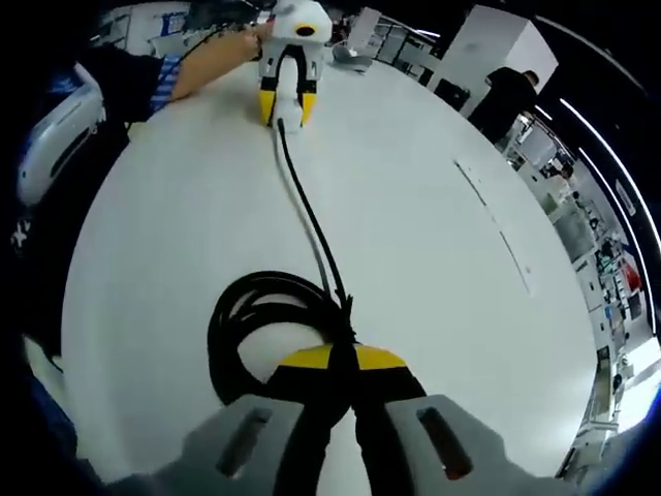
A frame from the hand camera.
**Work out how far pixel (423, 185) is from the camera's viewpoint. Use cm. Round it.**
I'd estimate 28 cm.

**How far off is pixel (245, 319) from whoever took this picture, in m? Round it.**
Looks like 0.13 m.

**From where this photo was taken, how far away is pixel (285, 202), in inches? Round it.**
Pixel (285, 202) sits about 7 in away.

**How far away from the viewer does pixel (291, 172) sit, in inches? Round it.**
8 in.

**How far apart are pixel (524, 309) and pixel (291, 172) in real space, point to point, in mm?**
358 mm or so.

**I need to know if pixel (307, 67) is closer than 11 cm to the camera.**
no

